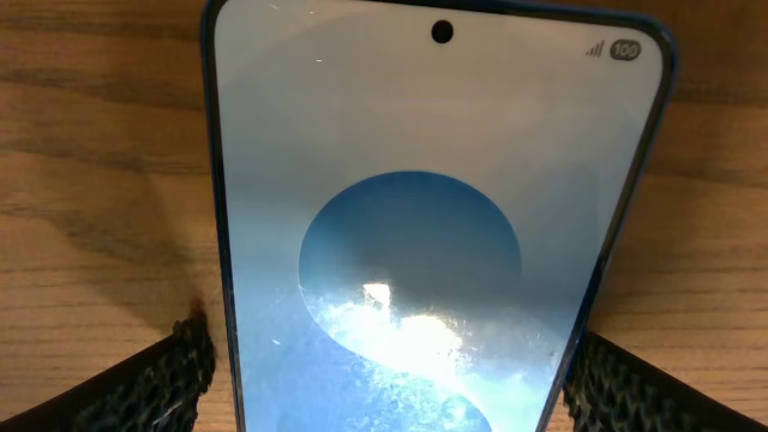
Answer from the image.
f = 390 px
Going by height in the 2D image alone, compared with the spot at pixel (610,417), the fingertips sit higher.
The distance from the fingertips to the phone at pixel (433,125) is 5.7 cm.
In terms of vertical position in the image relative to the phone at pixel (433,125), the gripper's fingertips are further down.
